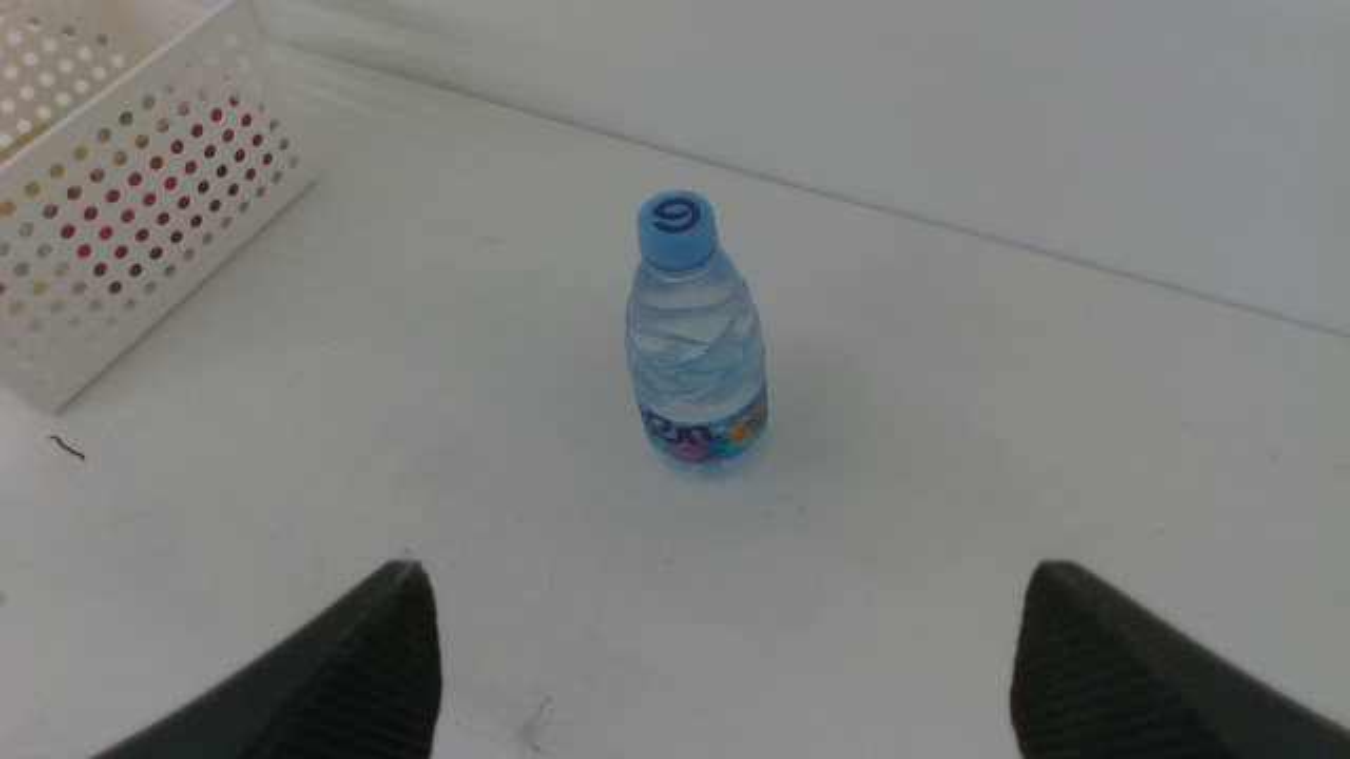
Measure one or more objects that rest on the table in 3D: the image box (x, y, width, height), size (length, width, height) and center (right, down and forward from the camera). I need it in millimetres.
- clear plastic water bottle: [626, 192, 142, 270]; [55, 40, 167]; [11, -6, 441] mm

